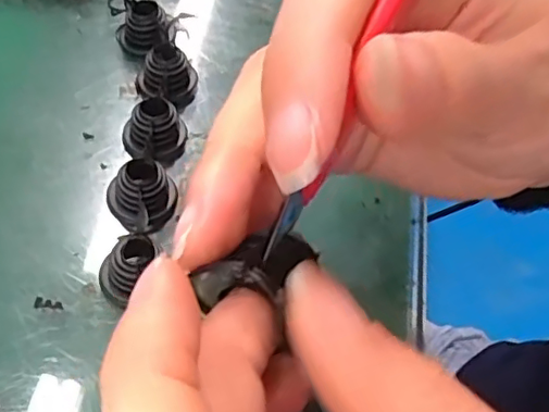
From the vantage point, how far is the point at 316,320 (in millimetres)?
101

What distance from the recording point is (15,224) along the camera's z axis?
1.942 ft

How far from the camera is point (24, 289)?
0.593m

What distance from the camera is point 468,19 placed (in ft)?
0.484

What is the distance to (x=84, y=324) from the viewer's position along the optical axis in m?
0.634

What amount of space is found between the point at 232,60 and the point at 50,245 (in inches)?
15.46

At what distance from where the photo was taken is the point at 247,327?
10.5cm

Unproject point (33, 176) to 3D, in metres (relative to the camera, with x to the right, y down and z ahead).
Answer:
(-0.247, -0.031, 0.596)

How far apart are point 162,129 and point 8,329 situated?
429 mm

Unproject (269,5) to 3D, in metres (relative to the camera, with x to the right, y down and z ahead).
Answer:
(-0.006, -0.103, 0.333)

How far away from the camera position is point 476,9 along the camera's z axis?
5.80 inches

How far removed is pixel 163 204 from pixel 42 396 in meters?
0.774

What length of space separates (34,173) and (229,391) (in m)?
0.548

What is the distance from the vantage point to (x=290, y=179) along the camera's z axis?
0.100 metres

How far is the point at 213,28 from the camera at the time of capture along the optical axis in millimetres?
315

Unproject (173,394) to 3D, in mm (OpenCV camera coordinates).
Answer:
(-13, 23, 74)
